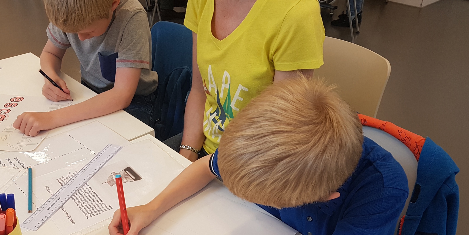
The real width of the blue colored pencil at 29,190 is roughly 0.8 cm.
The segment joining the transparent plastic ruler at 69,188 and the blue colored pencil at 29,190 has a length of 7.4 cm.
